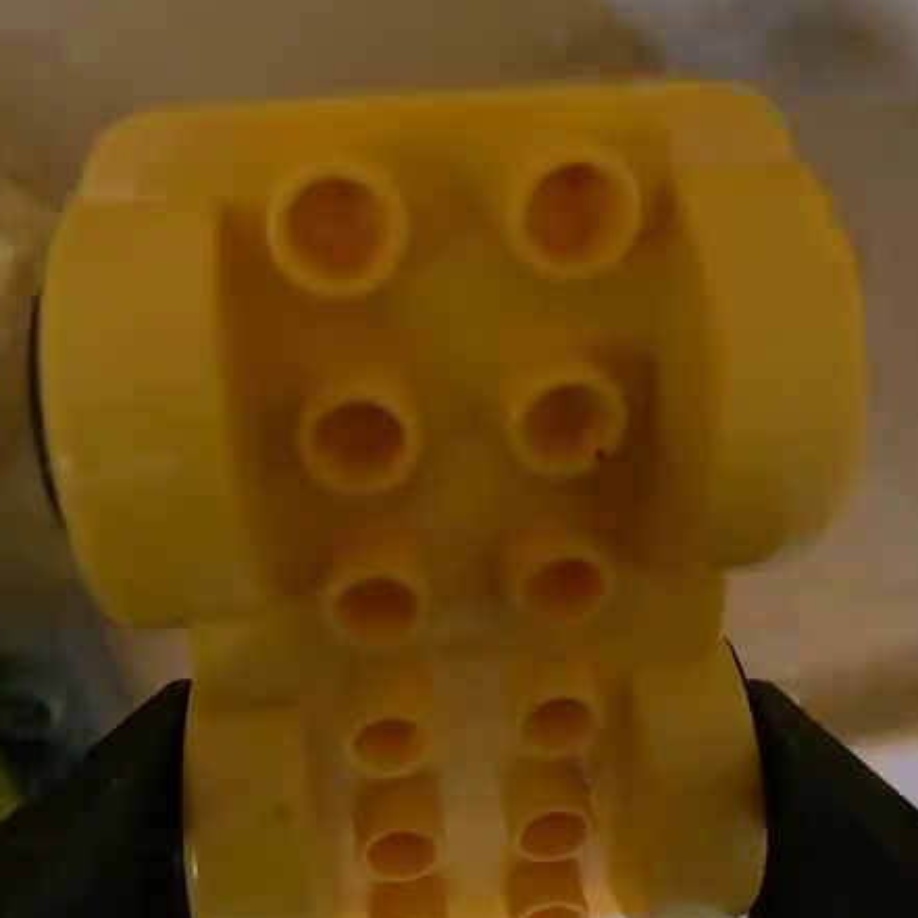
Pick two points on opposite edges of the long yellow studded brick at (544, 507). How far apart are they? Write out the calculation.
Physical size ≈ 5.7 cm
Edge pixels: (69, 528), (840, 495)
Size in the image = √((840 - 69)² + (528 - 495)²) = 772 px
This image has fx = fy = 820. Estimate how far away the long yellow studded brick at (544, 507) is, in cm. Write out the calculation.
Depth = focal length · physical size / size in the image = 820 · 5.7 / 772 = 6.1 cm
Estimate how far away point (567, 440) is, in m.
0.066
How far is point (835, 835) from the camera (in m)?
0.067
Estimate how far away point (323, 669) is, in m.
0.076
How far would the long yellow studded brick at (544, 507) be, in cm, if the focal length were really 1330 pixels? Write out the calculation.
Depth = focal length · physical size / size in the image = 1330 · 5.7 / 772 = 9.8 cm
